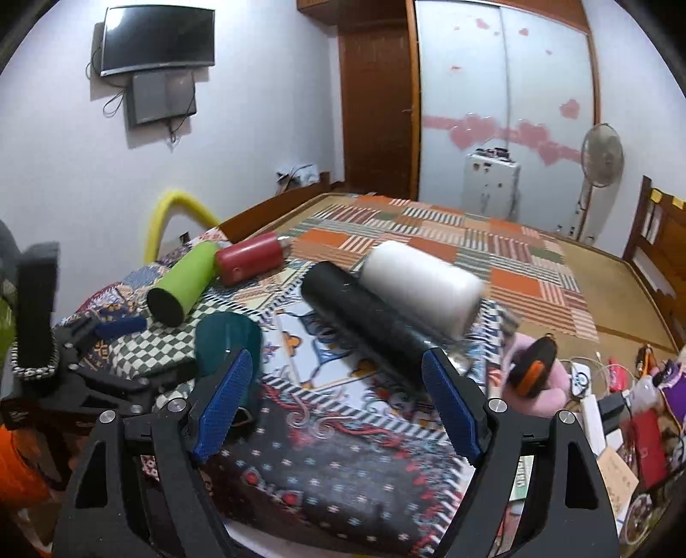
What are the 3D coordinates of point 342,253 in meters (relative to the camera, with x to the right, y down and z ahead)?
(0.025, -0.104, 0.884)

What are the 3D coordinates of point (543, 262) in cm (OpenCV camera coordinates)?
(80.4, -8.6, 79.2)

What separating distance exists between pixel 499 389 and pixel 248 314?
1.058 ft

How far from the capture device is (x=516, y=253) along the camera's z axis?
0.851 metres

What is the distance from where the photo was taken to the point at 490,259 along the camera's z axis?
32.37 inches

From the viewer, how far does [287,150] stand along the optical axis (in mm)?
2044

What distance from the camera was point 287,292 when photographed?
0.388 metres

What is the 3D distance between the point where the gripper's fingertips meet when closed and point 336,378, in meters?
0.138

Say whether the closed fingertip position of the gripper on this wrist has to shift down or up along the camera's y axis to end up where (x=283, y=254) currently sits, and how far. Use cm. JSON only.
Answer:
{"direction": "up", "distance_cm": 8.7}

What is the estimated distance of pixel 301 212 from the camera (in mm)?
1265

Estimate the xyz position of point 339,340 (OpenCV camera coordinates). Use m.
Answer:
(0.005, 0.064, 0.302)

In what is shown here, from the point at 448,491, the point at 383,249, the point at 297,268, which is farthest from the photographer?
the point at 297,268

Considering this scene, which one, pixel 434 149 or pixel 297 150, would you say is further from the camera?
pixel 297 150

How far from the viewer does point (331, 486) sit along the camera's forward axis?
0.527 feet

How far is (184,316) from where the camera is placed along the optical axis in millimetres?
318

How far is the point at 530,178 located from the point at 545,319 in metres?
1.633

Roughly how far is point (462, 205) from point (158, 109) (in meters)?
1.951

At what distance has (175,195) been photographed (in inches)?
46.88

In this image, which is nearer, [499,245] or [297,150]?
[499,245]

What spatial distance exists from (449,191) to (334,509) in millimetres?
2233

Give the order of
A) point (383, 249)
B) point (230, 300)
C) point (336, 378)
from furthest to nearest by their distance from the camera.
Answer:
point (230, 300) > point (383, 249) > point (336, 378)

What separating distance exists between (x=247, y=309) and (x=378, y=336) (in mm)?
205

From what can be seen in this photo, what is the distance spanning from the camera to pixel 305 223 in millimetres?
1124

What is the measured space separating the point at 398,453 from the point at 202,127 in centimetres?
172.2

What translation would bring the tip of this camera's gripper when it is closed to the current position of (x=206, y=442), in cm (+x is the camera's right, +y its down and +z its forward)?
(-4.0, 1.1, -6.7)

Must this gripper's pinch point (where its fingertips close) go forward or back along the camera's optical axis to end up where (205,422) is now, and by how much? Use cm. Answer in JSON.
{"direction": "back", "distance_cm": 6.3}

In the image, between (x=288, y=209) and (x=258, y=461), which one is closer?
(x=258, y=461)
